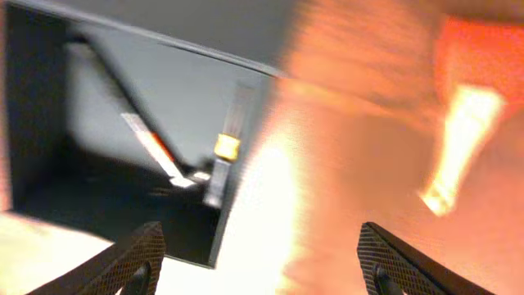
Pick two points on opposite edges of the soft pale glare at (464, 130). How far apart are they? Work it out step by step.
Physical size ≈ 13.2 cm
Endpoints: (427, 205), (486, 88)
Size in pixels = √((486 - 427)² + (205 - 88)²) = 131 px
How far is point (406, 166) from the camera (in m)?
0.28
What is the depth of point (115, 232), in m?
0.25
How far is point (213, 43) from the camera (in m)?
0.25
